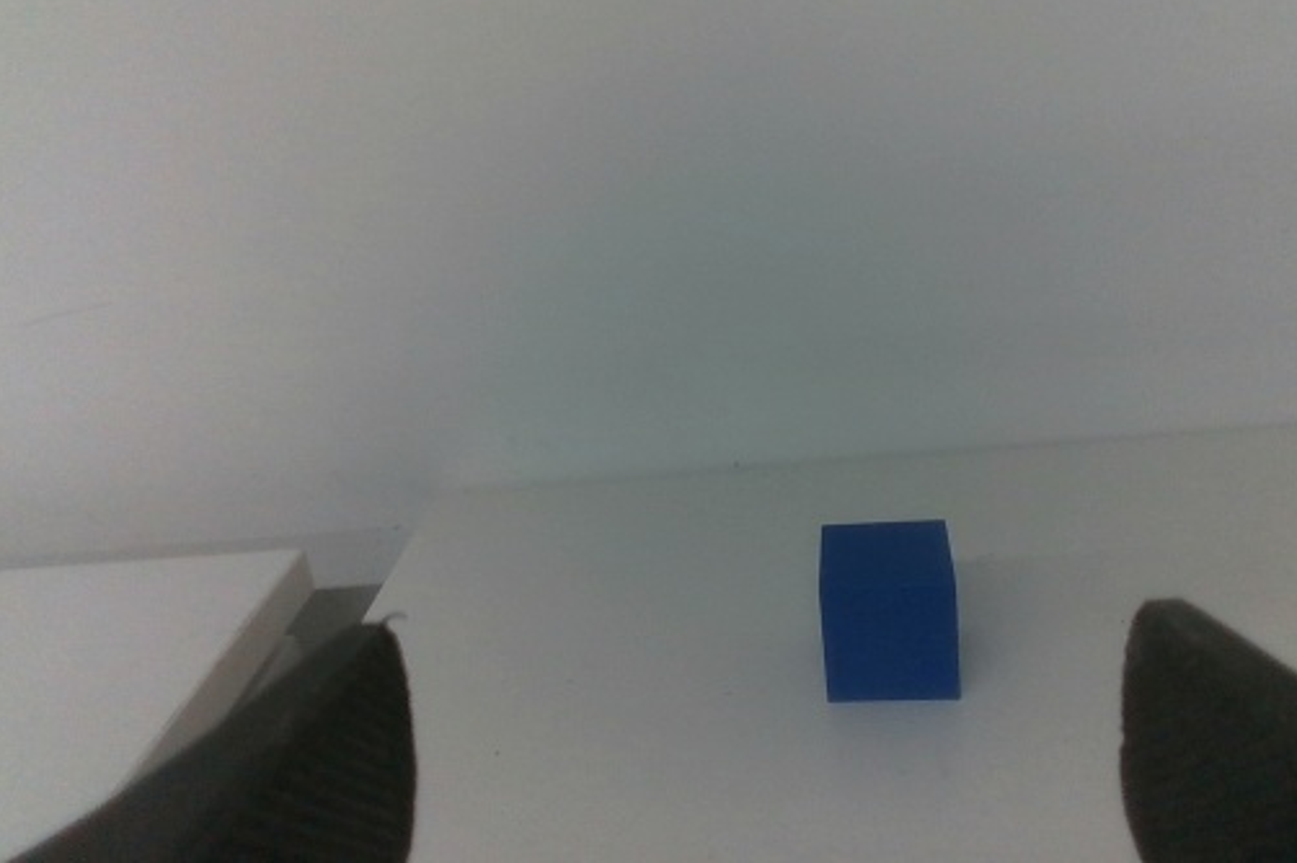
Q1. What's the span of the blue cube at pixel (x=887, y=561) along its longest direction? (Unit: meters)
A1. 0.068 metres

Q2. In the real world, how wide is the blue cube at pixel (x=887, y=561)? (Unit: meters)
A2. 0.048 metres

